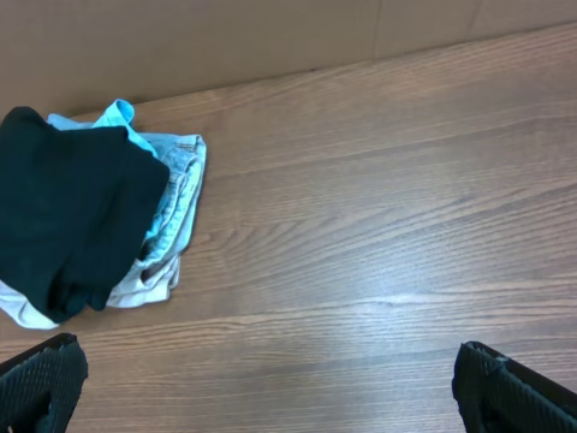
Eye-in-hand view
What is the fingertip distance to the black garment at (54, 211)?
1) 65 cm 2) 40 cm 3) 15 cm 4) 25 cm
2

